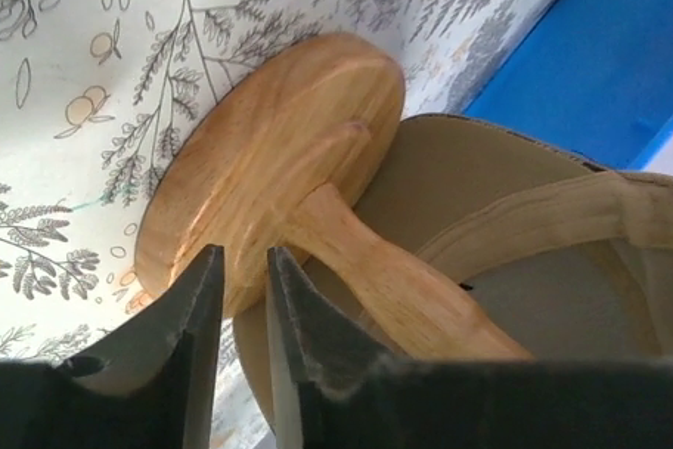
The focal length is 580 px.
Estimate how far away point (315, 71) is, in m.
0.21
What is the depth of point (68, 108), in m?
0.16
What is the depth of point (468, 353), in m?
0.21
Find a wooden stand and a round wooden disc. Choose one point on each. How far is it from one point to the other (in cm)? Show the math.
Wooden stand: pixel (273, 172), depth ~ 21.9 cm
Round wooden disc: pixel (313, 120), depth ~ 22.0 cm
Difference in the image plane ~ 2.5 cm
Depth difference = 22.0 - 21.9 = 0.1 cm
Total distance = sqrt(difference in the image plane**2 + depth difference**2) = sqrt(2.5**2 + 0.1**2) = 2.5 cm
